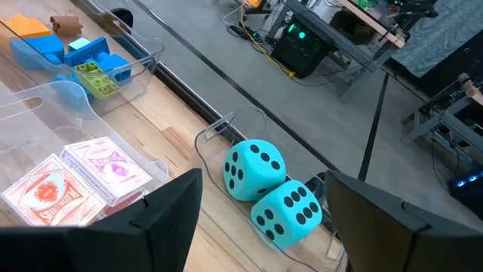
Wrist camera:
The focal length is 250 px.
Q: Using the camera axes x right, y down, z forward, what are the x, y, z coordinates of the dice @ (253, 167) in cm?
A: 2.0, 4.7, 37.9
